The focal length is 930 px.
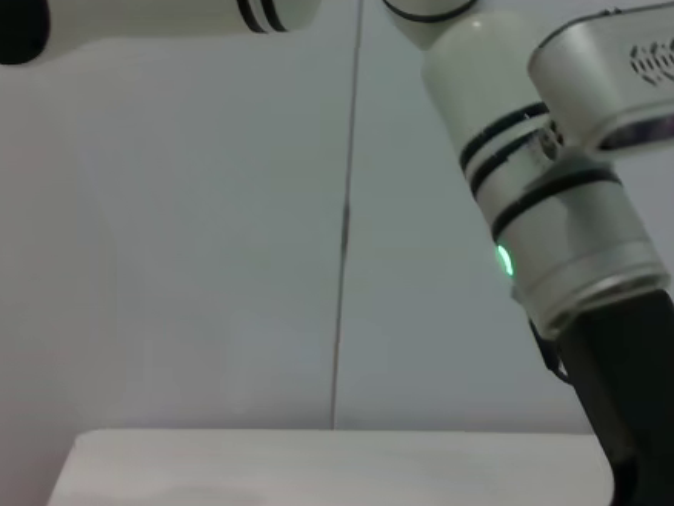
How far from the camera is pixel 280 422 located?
0.839 meters

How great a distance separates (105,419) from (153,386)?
4.7 cm

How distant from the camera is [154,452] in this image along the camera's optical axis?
757 mm

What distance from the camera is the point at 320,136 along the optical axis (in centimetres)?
79.1

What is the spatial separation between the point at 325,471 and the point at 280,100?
305 millimetres

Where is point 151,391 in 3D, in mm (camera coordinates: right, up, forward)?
(-158, -118, 811)

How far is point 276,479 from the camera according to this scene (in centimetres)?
72.6

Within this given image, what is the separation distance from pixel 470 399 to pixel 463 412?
0.047 feet

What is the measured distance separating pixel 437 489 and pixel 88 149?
0.388 metres

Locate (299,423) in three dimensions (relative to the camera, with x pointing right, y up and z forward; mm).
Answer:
(-33, -153, 842)

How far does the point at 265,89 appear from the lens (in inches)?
30.42

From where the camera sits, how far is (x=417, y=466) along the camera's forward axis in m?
0.782

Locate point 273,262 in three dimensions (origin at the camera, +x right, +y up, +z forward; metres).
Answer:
(-0.055, -0.008, 0.809)

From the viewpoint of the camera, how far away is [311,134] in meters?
0.790

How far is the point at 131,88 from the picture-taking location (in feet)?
2.476

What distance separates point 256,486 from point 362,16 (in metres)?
0.386

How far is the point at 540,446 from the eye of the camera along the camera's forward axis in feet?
2.820

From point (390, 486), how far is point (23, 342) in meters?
0.321
